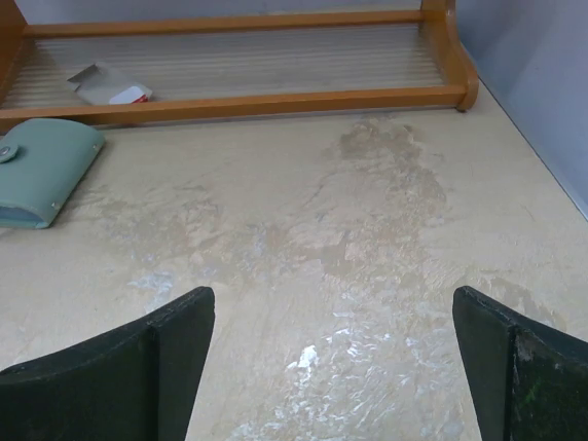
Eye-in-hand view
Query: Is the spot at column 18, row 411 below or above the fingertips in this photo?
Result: below
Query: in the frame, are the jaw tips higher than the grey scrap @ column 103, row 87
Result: nope
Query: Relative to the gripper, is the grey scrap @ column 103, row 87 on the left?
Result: yep
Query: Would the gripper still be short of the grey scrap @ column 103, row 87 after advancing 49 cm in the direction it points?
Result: nope
